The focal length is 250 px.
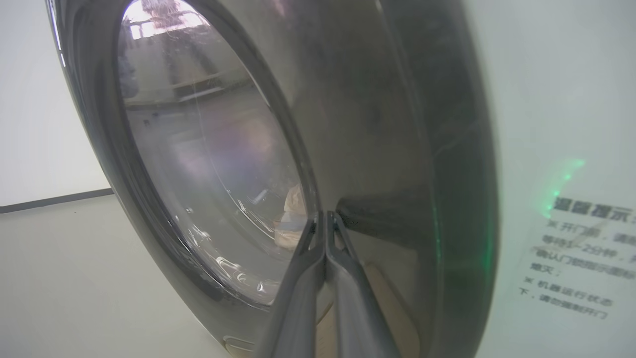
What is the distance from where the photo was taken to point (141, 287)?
28.12 inches

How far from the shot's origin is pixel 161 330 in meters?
0.58

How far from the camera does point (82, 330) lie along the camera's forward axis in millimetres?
592

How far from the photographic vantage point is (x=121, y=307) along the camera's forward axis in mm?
654

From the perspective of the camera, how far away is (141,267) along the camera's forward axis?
78.9cm

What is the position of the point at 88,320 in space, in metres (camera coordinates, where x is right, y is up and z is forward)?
(-0.603, -0.372, 0.619)

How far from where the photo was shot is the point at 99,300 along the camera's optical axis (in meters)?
0.68

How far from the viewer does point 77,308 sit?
2.175ft

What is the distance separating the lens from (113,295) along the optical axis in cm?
69.3

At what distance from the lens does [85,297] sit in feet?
2.25
